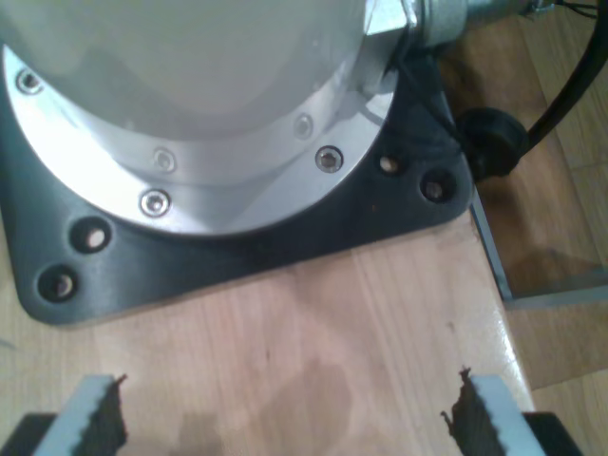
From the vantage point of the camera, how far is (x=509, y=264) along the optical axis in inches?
35.90

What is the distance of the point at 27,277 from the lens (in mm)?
179

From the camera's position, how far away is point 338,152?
0.168 meters

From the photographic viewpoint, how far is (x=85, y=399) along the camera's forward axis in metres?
0.115

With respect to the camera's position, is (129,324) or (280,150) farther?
(129,324)

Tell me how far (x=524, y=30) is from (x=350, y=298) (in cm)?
96.7

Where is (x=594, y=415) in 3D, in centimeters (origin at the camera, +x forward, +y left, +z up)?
(91.9, -45.5, -28.8)

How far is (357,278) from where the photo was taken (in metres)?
0.189

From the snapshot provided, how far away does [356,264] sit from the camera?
0.190 meters

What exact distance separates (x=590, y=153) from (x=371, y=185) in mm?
895

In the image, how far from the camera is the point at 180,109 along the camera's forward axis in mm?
93

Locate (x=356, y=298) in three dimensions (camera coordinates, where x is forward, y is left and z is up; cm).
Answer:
(18.8, -1.7, -2.2)

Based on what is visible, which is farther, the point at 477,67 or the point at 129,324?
the point at 477,67

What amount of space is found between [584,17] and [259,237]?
105.6cm

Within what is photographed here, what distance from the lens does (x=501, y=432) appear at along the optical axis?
103mm

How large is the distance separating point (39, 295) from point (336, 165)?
0.325 ft

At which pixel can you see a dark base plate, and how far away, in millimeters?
[237,248], 169 millimeters

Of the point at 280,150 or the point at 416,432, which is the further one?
the point at 416,432
